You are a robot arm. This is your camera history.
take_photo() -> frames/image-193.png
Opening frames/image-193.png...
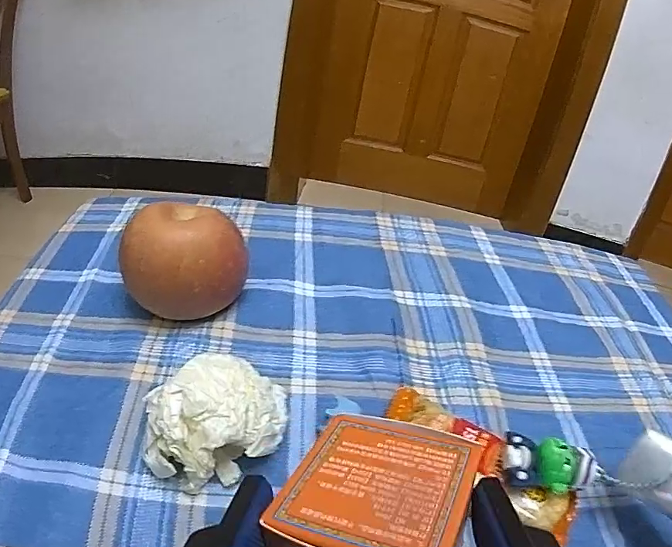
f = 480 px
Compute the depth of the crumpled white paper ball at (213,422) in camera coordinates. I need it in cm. About 17.5 centimeters.
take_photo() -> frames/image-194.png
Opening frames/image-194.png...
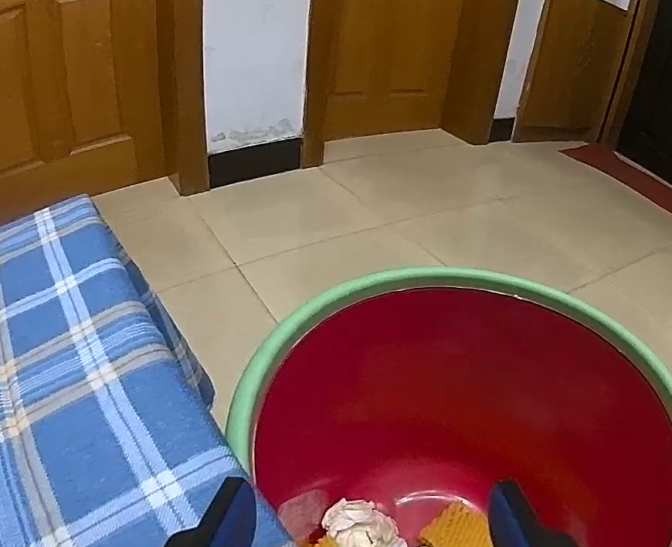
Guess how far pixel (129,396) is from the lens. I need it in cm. Around 18.5 centimeters.
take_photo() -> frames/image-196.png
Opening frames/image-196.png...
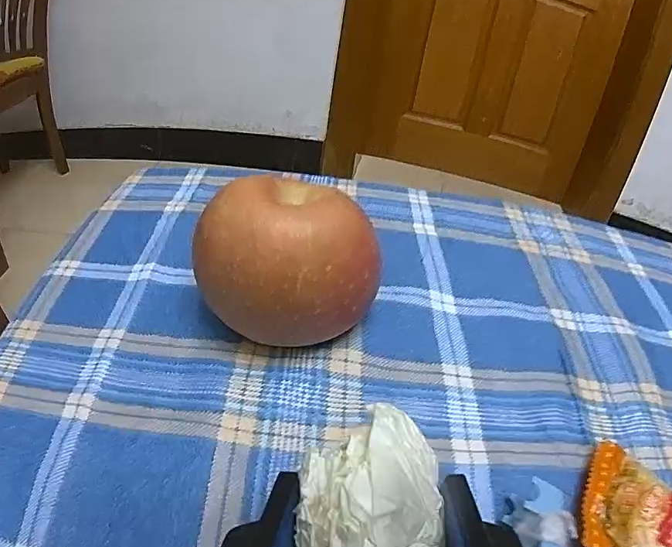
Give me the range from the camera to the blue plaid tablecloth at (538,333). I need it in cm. 21.7 centimeters.
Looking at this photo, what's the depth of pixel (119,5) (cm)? Pixel (119,5) sits about 124.4 centimeters away.
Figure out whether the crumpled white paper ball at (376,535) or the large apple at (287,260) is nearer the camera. The crumpled white paper ball is in front.
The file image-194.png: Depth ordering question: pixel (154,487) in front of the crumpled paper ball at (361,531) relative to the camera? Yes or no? yes
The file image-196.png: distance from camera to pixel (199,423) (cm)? 16.2 centimeters from the camera.
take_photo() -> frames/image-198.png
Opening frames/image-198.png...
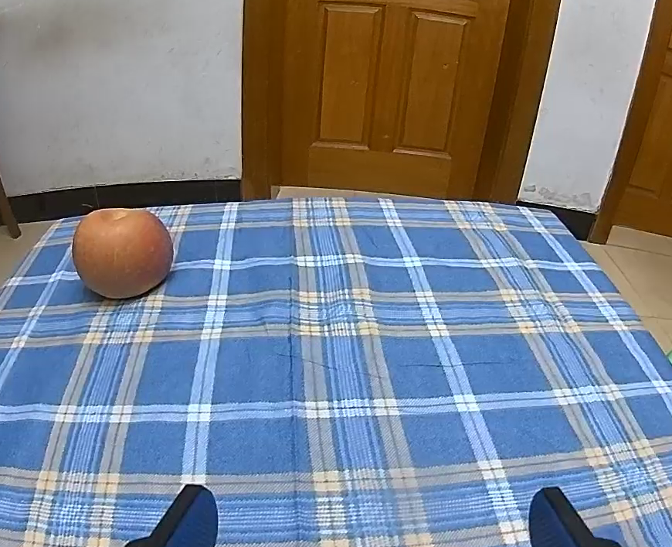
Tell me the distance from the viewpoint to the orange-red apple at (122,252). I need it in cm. About 30.6 centimeters.
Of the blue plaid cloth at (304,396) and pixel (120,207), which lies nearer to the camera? The blue plaid cloth at (304,396), it seems.
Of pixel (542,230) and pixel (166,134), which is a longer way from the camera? The more distant is pixel (166,134).
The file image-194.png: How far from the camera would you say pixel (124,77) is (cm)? It's about 140.0 centimeters away.
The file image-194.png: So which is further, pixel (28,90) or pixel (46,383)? The more distant is pixel (28,90).
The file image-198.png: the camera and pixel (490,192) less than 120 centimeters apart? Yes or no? no
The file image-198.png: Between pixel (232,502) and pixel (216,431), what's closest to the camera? Pixel (232,502), I think.
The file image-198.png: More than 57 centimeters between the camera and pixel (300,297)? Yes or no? no
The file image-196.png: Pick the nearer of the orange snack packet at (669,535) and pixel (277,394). The orange snack packet at (669,535) is nearer.
